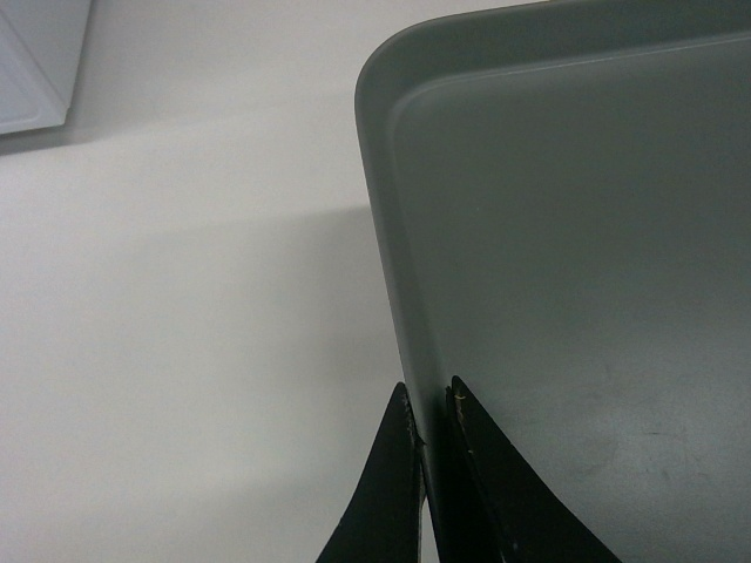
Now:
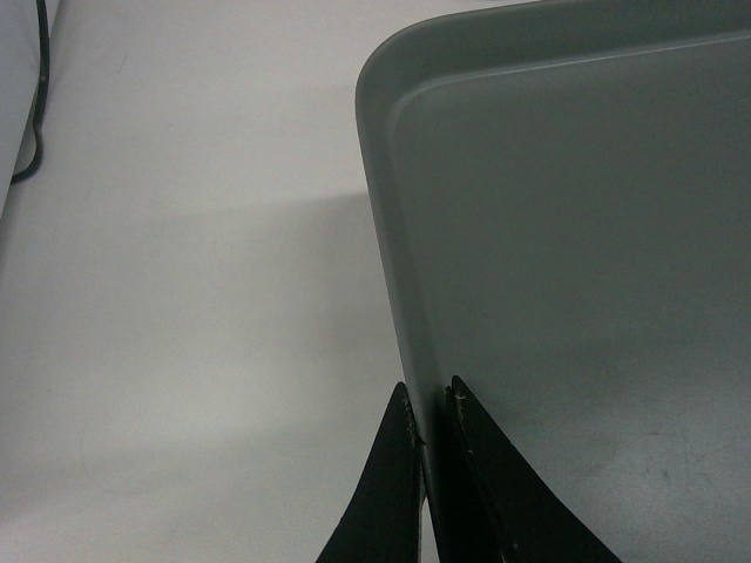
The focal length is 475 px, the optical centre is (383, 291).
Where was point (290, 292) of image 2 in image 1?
[277, 52]
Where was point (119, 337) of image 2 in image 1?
[167, 72]
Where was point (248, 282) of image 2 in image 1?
[250, 47]
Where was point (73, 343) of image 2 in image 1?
[138, 75]
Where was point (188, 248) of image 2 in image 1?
[210, 33]
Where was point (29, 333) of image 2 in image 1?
[110, 71]
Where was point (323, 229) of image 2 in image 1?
[300, 23]
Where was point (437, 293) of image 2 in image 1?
moved
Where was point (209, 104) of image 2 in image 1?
out of view
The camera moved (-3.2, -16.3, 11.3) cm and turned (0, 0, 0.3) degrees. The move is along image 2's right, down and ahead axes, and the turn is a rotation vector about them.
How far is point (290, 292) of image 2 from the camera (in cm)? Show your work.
In image 1: (277, 52)
Lens distortion: small
Without the rotation = (277, 52) rotated by (0, 0, -0.3) degrees = (276, 53)
Parallax in y = 53 − 292 = -239 px
Pixels from centre = 53 − 291 = -238 px
Depth = (focal length × move down − pixels from centre × move ahead) / parallax = (475 × (-16.3) − (-238) × 11.3) / (-239) = (-7742.5 − (-2689.4)) / (-239) = -5053.1 / (-239) = 21.1 cm
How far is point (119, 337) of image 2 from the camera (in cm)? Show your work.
In image 1: (167, 72)
Lens distortion: small
Without the rotation = (167, 72) rotated by (0, 0, -0.3) degrees = (166, 73)
Parallax in y = 73 − 337 = -264 px
Pixels from centre = 73 − 291 = -218 px
Depth = (focal length × move down − pixels from centre × move ahead) / parallax = (475 × (-16.3) − (-218) × 11.3) / (-264) = (-7742.5 − (-2463.4)) / (-264) = -5279.1 / (-264) = 20.0 cm
